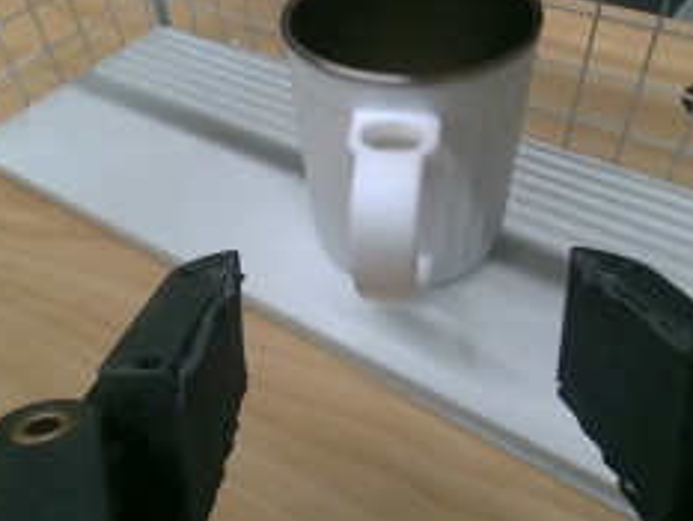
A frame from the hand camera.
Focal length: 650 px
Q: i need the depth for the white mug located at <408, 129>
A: 0.195 meters
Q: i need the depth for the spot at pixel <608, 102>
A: 0.366 meters
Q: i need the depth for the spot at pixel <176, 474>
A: 0.071 meters
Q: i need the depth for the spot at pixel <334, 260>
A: 0.275 meters
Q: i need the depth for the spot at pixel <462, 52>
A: 0.261 meters
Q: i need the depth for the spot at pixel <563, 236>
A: 0.279 meters
